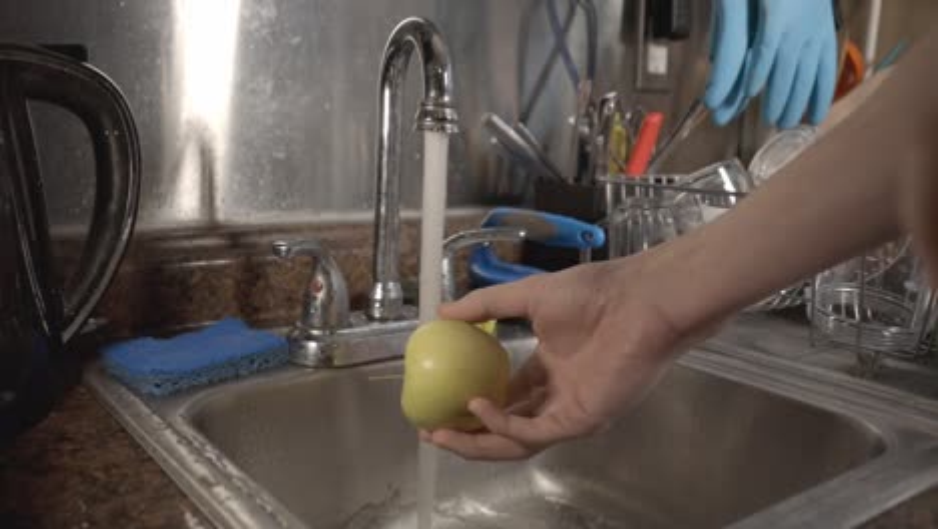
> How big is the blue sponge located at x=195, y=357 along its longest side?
0.116 meters.
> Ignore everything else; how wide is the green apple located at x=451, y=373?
0.066 meters.
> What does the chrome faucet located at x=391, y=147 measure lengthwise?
0.207 meters.
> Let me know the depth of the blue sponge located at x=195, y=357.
0.821 meters.
